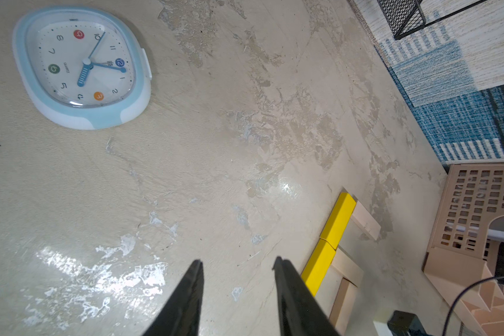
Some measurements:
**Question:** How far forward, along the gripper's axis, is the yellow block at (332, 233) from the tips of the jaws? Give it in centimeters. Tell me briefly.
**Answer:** Around 18.5 cm to go.

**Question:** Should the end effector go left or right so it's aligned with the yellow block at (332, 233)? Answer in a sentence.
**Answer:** The answer is right.

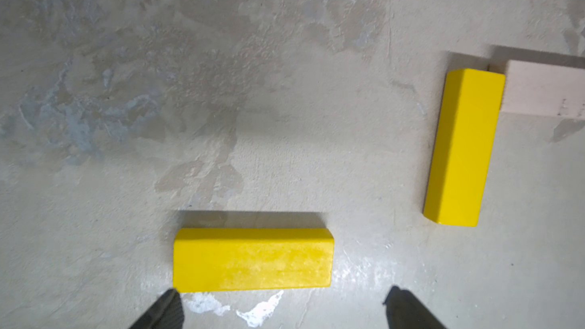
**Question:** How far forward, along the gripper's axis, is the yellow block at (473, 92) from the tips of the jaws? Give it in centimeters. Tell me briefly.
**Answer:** Around 9.7 cm to go.

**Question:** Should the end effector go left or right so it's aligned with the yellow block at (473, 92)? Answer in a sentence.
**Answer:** The answer is right.

